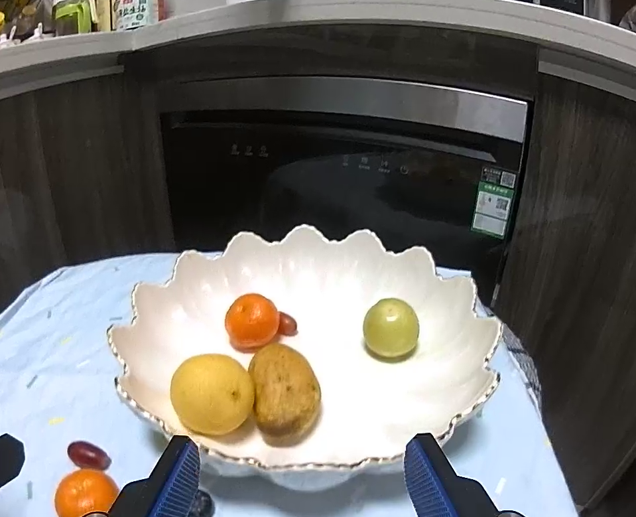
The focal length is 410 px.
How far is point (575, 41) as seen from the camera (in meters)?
0.323

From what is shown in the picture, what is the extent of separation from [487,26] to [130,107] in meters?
0.592

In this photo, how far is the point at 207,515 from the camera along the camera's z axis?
0.200 metres

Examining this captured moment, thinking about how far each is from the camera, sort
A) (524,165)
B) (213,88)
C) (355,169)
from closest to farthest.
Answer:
(524,165)
(355,169)
(213,88)

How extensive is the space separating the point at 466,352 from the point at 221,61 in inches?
21.23

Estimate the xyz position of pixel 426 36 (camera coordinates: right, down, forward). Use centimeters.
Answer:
(12.9, -27.2, 43.0)

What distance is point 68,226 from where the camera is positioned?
600 millimetres

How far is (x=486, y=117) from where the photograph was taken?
17.09 inches

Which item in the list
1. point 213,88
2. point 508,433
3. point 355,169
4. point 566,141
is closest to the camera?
point 508,433

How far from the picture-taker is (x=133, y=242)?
74.1cm

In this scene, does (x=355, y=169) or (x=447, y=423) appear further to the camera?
(x=355, y=169)

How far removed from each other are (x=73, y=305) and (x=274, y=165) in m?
0.349

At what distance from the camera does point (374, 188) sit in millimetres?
546

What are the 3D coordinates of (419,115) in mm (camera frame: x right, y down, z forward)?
(124, -179, 474)

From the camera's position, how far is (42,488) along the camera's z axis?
200 mm

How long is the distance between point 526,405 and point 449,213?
28.8 cm

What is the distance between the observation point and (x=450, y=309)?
0.329 meters

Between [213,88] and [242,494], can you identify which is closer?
[242,494]

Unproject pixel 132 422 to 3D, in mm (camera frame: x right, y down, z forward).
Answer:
(-141, 119, 267)

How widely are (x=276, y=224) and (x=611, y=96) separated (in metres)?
0.516

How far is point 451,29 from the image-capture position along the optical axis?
413mm

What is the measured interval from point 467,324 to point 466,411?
0.106 metres

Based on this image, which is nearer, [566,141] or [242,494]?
[242,494]
